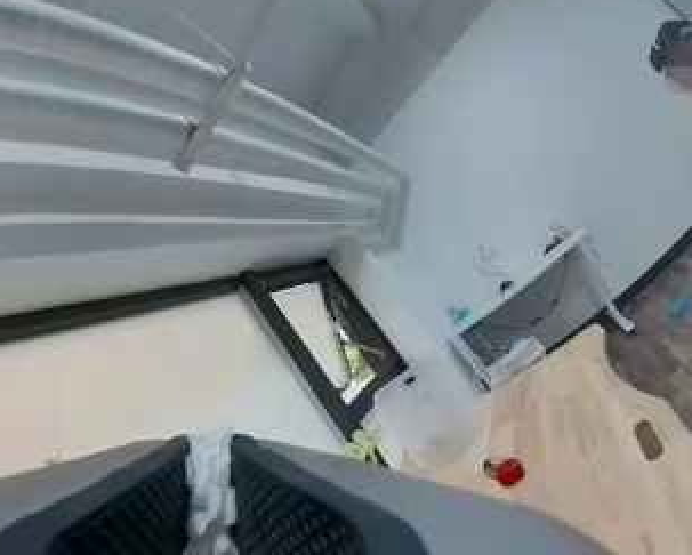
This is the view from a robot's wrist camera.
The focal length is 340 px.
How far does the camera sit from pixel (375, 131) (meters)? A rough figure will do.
~3.22 m
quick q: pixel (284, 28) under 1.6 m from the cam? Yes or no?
No
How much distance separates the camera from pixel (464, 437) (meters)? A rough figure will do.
~1.01 m
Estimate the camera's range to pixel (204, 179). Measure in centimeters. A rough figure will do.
~125 cm
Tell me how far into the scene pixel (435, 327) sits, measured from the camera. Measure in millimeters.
~2569 mm
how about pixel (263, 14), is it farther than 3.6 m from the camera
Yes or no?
No
